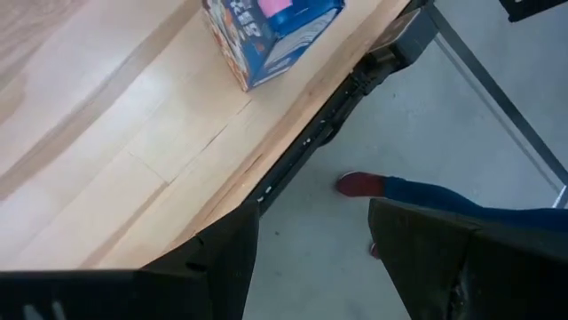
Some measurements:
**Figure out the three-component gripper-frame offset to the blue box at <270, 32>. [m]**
0.018 m left, 0.067 m up, 0.047 m forward

